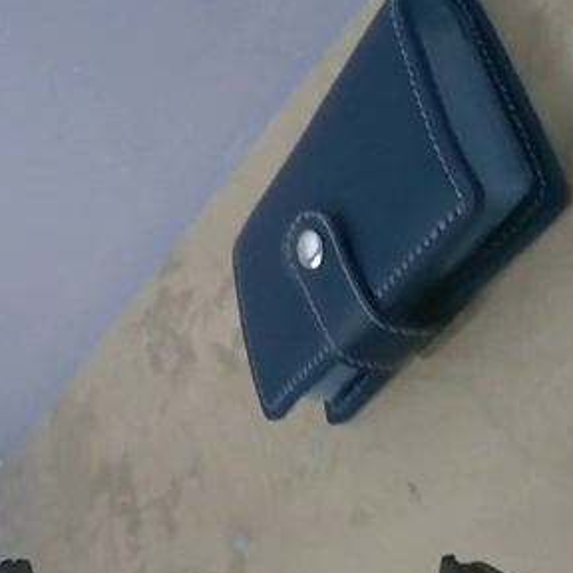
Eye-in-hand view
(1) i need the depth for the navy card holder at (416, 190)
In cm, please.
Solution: approx. 18.9 centimetres
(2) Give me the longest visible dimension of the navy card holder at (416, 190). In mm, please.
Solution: approx. 113 millimetres
